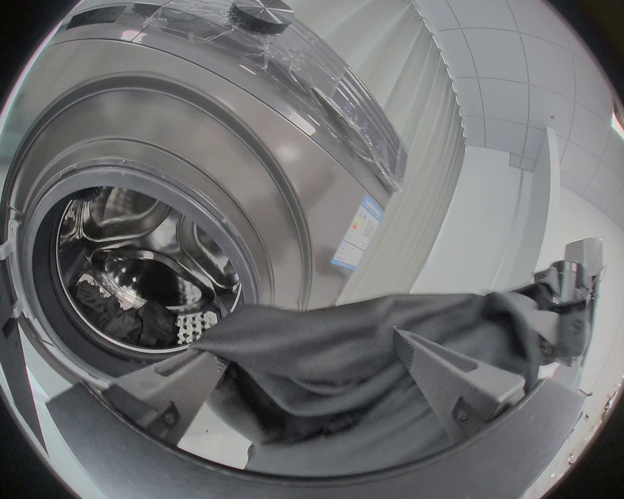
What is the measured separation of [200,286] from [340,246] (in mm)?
435

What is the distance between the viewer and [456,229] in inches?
71.30

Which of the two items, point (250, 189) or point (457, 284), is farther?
point (457, 284)

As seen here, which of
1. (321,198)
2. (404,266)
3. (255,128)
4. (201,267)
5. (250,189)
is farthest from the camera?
(404,266)

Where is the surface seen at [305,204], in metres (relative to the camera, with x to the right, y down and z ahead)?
(-0.006, -0.048, 0.178)

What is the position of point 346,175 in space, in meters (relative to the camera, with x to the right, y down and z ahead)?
(0.042, -0.087, 0.189)

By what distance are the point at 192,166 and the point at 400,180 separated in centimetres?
27.5

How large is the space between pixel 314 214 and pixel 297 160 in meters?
0.063

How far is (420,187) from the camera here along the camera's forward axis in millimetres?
1163

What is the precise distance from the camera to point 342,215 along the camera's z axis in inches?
8.35

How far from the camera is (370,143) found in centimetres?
17.8

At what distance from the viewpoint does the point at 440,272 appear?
6.181 feet

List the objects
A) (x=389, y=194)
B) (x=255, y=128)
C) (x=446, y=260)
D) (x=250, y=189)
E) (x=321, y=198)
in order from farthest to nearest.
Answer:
1. (x=446, y=260)
2. (x=389, y=194)
3. (x=321, y=198)
4. (x=250, y=189)
5. (x=255, y=128)

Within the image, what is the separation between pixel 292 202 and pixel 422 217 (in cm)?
164.6

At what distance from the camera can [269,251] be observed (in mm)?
185

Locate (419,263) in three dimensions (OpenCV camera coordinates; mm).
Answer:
(1340, 175, 1871)

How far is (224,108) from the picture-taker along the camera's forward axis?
10.0 centimetres

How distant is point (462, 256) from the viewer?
1.722 metres

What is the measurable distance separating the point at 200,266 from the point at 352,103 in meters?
0.489

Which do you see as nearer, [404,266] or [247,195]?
[247,195]

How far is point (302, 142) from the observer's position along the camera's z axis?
0.145 meters

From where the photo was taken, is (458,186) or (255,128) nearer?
(255,128)

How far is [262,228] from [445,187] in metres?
2.236
